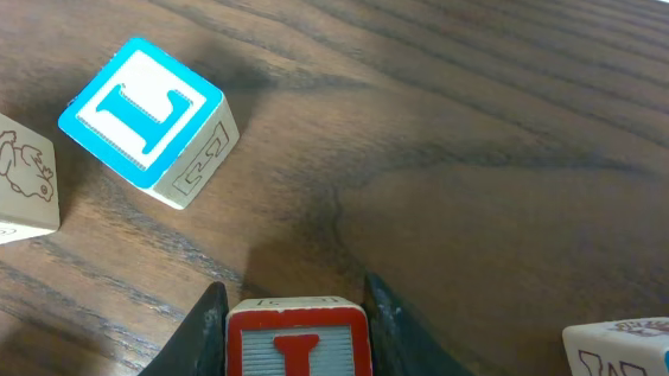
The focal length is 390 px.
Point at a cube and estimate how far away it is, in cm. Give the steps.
Position in the image: (298, 348)
Endpoints: (227, 342), (368, 342)
Size in pixels = 368 − 227 = 141 px
Real size ≈ 2.9 cm
Depth = focal length × real size ÷ size in pixels = 390 × 2.9 ÷ 141 = 8.0 cm
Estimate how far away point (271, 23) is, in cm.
13.4
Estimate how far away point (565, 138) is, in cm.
12.3
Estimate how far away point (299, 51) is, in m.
0.131
